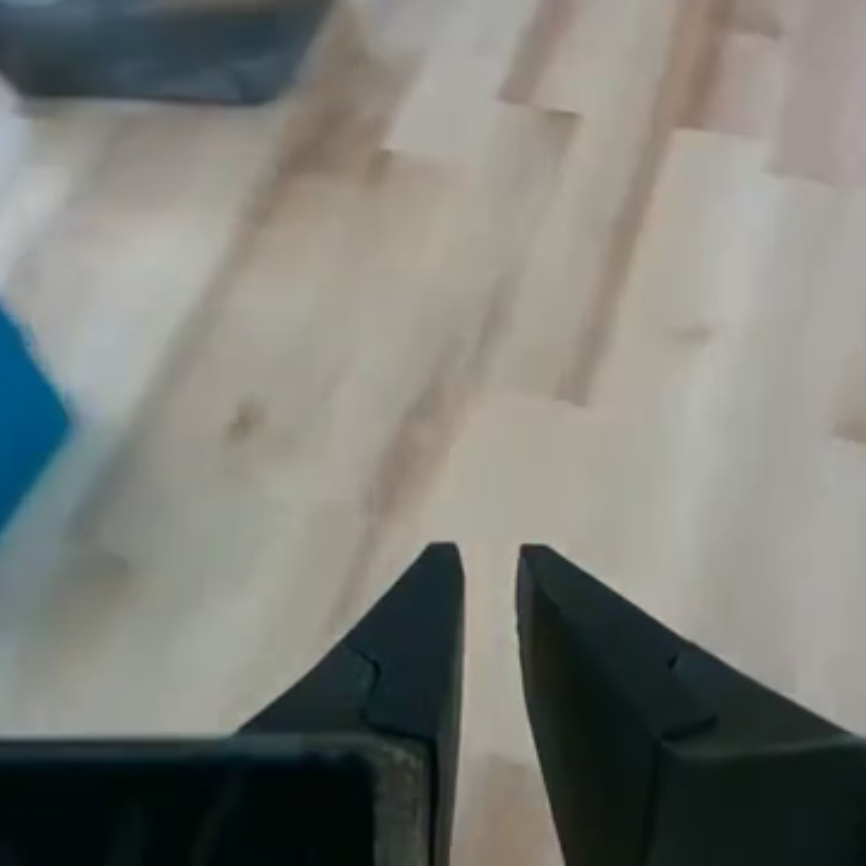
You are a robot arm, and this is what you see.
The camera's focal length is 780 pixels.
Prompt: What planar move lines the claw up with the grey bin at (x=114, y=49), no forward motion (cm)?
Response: left: 17.0 and up: 10.9

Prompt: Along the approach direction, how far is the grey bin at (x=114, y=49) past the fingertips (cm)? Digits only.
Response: 35.2

